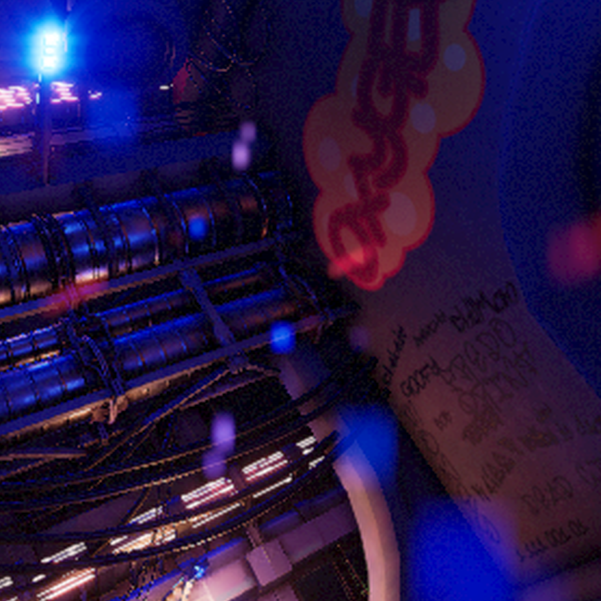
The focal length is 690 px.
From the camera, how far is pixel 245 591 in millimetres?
15373

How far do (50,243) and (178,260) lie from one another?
272 centimetres

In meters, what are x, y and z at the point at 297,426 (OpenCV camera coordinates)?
(-0.14, 2.49, 13.94)

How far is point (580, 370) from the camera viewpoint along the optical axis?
38.6 ft

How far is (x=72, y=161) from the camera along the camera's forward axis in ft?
45.5

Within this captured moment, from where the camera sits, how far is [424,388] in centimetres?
1472

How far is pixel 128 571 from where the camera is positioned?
14794mm

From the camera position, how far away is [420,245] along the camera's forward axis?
45.0 ft

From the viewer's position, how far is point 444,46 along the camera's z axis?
1201cm

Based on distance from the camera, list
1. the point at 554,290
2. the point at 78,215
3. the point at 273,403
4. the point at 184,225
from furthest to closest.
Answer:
1. the point at 273,403
2. the point at 184,225
3. the point at 78,215
4. the point at 554,290

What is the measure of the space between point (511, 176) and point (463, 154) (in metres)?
0.88

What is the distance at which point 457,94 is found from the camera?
12.1m

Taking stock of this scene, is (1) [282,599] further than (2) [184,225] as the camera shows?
Yes

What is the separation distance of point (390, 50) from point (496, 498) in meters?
8.79

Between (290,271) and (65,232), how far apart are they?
571cm

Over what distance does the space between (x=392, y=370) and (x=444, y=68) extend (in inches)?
253

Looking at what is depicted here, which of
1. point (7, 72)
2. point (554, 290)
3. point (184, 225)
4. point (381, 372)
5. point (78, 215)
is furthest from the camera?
point (7, 72)

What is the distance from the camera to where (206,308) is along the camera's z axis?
14.0 meters

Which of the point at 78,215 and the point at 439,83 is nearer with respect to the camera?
the point at 439,83

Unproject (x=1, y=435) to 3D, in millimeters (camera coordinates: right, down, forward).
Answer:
(-4967, 2213, 11048)

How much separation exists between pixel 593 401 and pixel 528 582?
441 centimetres

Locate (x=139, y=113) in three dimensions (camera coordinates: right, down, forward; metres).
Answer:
(-3.82, -4.40, 15.72)

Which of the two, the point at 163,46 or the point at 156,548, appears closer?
the point at 156,548
